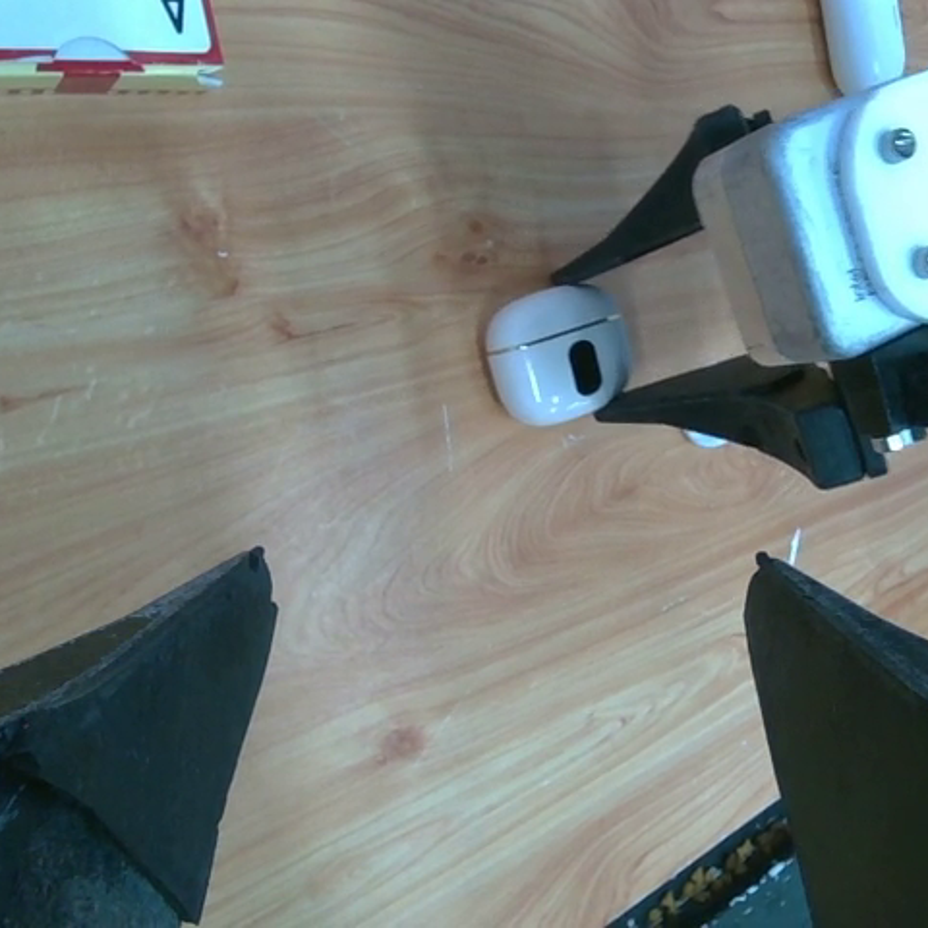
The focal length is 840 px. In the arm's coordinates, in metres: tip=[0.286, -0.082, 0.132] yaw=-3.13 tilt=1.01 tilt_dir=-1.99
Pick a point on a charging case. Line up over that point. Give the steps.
Charging case: pixel (553, 343)
Spot straight below the gripper: (280, 521)
Error right in the picture ~ 0.087 m
Error up in the picture ~ 0.059 m
Picture right, in the arm's axes = (cos(yaw), sin(yaw)) = (cos(-3.13), sin(-3.13)) = (-1.000, -0.012)
Picture up, in the arm's axes = (-sin(yaw), cos(yaw)) = (0.012, -1.000)
Move = error right * picture right + error up * picture up = 0.087 * (-1.000, -0.012) + 0.059 * (0.012, -1.000) = (-0.086, -0.060) m
New position = tip + move = (0.286, -0.082) + (-0.086, -0.060) = (0.200, -0.142) m
Distance to move = sqrt((-0.086)**2 + (-0.060)**2) = 0.105 m
Lined up before the move (within 0.02 m)? 0.105 >= 0.02, so no
